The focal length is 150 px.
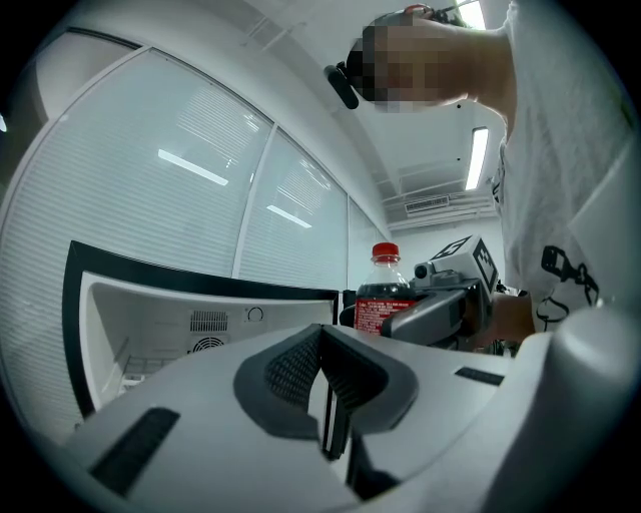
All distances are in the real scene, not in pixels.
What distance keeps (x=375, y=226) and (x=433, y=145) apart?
5.046ft

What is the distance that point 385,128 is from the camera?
155.3cm

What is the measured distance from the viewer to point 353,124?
1620 millimetres

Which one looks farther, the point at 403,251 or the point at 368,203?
the point at 403,251

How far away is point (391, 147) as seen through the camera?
1.81m

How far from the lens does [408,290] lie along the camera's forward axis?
12.1 cm

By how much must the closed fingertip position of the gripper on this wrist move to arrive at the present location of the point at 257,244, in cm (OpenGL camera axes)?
(-33.1, 10.7, -63.3)

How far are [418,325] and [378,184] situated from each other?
9.747 ft

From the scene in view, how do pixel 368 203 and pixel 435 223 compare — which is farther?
pixel 435 223

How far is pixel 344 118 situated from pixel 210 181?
1920 mm

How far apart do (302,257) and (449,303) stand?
927 millimetres

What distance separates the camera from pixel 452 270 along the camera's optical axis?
0.14m

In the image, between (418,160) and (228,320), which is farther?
(418,160)

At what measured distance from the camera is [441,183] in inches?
85.29

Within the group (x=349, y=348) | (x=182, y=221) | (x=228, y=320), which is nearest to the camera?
(x=349, y=348)

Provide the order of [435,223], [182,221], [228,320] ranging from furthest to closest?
[435,223], [182,221], [228,320]

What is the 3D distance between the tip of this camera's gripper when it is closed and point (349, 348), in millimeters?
37

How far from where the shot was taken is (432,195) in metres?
2.40

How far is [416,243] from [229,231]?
333.0 centimetres

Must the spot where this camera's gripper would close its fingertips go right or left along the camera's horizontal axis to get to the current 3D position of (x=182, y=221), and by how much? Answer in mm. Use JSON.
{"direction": "left", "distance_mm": 564}

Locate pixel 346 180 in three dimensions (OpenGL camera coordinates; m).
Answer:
(0.282, 0.841, -1.589)

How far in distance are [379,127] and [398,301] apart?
2.33 metres

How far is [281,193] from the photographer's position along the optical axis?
2.936 ft

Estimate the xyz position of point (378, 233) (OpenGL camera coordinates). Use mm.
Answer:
(944, 356, -2398)

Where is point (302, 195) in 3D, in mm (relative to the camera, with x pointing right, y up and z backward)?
(-130, 431, -1047)

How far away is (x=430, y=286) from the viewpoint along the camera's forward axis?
15.7cm

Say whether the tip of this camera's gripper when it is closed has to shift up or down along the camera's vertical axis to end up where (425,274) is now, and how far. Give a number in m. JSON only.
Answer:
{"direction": "up", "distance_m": 0.030}
